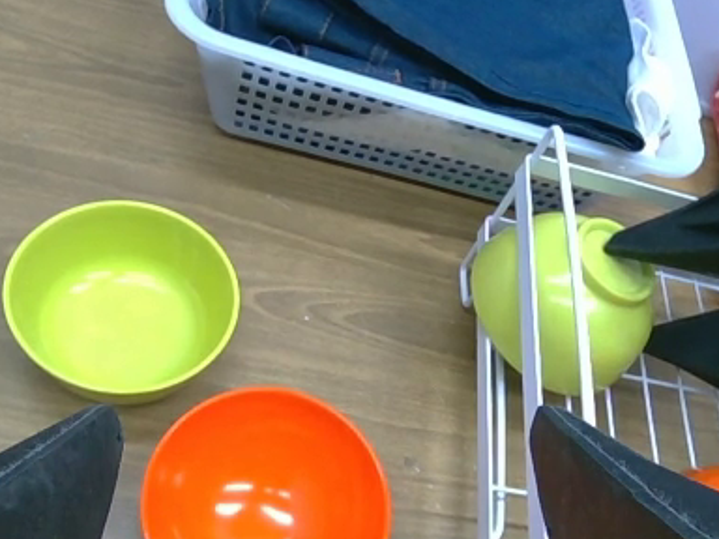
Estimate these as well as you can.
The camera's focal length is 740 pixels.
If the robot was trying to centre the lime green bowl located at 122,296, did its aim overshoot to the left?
no
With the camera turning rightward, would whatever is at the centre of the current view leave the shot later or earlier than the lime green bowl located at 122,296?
later
